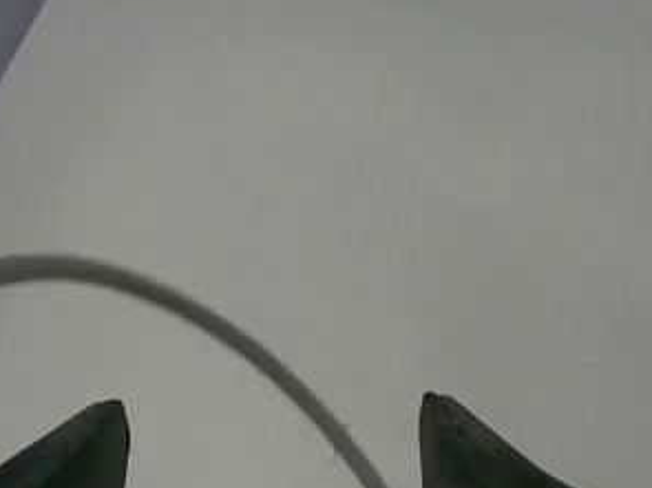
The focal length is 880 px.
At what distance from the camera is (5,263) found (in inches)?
18.37

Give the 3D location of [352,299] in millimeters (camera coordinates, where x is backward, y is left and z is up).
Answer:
(-286, -9, -18)

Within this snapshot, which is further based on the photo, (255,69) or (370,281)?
(255,69)

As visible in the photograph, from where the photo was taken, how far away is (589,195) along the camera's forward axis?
0.788 ft

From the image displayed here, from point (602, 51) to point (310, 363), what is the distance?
13.1 cm

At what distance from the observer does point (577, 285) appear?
0.23m

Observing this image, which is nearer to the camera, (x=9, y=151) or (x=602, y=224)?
(x=602, y=224)

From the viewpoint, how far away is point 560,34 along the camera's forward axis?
27.0 cm

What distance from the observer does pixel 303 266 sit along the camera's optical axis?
0.31 m

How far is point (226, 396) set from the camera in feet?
1.01

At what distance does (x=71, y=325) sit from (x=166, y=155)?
0.09 meters

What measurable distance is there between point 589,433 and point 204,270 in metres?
0.18

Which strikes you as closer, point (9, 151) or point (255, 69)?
point (255, 69)

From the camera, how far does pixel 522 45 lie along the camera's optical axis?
27.9 centimetres

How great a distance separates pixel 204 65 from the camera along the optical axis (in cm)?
41.1

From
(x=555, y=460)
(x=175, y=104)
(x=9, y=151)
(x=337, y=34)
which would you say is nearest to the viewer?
(x=555, y=460)

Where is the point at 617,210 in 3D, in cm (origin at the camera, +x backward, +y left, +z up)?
(-23.2, -7.7, 0.8)

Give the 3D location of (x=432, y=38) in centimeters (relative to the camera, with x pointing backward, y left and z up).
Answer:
(-30.9, -3.7, 7.1)

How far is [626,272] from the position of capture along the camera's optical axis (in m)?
0.22

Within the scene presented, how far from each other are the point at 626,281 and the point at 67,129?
0.35m

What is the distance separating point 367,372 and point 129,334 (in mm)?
138

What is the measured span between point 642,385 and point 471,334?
0.05 meters

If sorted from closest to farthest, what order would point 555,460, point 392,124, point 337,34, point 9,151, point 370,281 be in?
point 555,460
point 370,281
point 392,124
point 337,34
point 9,151
